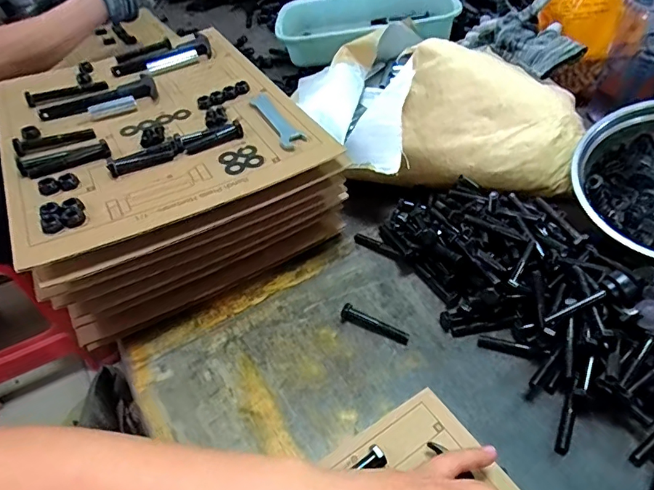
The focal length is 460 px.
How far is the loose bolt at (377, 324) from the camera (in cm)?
46.1
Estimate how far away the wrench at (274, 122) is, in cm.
49.6
